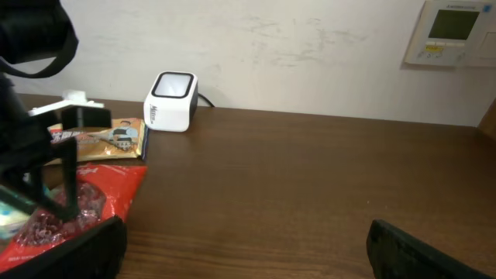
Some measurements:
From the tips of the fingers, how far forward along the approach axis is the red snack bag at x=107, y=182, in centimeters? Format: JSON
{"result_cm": 16.5}

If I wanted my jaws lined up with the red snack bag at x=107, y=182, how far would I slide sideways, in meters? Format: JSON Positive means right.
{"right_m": -0.158}

